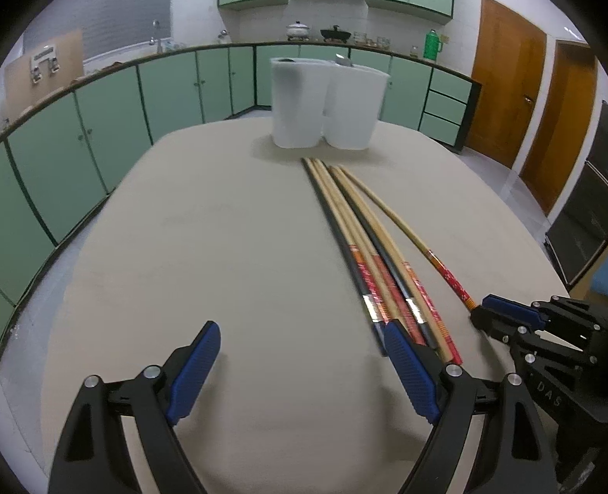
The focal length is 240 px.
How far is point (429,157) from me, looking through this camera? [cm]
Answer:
33.9 centimeters
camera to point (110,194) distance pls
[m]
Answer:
1.038 meters
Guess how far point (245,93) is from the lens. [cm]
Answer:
194.4 centimeters
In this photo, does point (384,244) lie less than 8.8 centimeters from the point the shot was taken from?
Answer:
no
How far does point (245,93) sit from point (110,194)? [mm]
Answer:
1607 millimeters
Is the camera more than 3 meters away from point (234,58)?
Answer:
no
